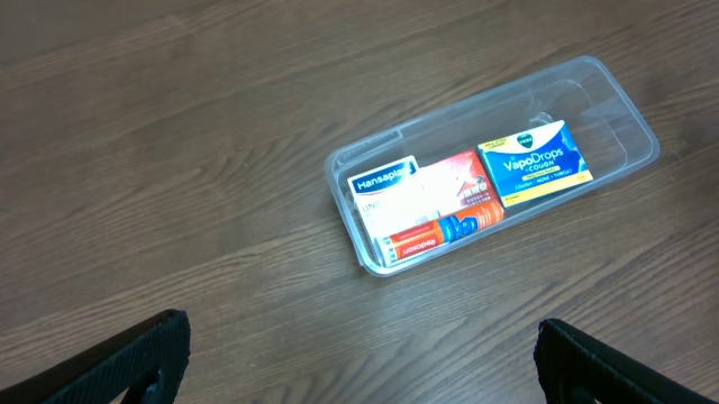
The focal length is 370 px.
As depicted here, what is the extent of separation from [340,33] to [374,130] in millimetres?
162

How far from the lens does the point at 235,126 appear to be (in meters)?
0.479

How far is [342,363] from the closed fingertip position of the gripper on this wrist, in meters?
0.334

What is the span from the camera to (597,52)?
1.667ft

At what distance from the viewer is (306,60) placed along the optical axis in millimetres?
508

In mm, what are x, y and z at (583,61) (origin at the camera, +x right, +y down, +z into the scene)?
(237, -151, 385)

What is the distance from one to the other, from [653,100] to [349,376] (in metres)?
0.529

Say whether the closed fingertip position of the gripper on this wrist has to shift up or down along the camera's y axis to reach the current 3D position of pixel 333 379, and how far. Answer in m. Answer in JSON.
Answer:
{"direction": "down", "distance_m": 0.158}

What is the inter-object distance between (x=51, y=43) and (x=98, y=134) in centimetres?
17.4

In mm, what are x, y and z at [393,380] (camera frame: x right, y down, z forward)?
(35, 192, 392)

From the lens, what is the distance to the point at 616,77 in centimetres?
49.6

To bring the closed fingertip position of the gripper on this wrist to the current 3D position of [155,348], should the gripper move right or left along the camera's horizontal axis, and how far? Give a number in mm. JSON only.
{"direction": "left", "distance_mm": 45}

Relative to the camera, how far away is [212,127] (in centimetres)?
47.9

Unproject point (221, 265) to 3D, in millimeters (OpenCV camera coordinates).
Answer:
(-163, 73, 428)

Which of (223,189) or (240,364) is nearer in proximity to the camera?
(240,364)

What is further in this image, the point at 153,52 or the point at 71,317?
the point at 153,52

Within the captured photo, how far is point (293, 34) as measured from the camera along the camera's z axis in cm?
52.1

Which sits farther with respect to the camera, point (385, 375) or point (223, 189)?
point (223, 189)

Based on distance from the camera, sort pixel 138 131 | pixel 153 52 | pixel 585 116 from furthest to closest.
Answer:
1. pixel 153 52
2. pixel 138 131
3. pixel 585 116

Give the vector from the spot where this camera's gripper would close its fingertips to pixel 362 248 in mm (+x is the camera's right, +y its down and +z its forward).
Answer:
(2, 12, 271)

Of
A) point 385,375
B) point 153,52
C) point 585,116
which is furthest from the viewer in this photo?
point 153,52

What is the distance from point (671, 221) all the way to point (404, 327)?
35.0 cm

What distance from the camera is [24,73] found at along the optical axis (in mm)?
505

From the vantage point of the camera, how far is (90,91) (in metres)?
0.496

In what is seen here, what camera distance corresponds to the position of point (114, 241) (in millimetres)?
437

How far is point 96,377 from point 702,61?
0.718m

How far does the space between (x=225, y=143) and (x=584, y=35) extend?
524mm
